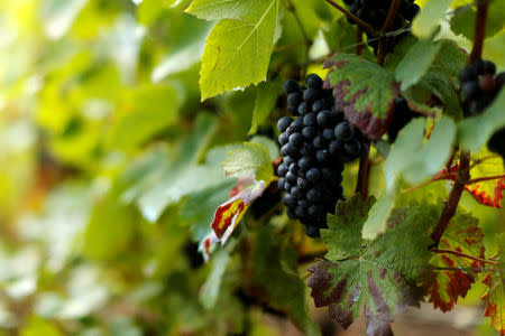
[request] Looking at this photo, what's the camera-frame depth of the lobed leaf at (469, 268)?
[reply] 51.6 centimeters.
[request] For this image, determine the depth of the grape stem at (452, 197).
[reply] 51.4 centimeters.
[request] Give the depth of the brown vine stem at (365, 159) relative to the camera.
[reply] 54.5 centimeters.
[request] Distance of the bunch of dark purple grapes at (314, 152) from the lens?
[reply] 51.6 centimeters.
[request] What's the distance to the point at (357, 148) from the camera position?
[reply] 50.5 centimeters.
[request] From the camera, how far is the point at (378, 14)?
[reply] 52.8 centimeters.
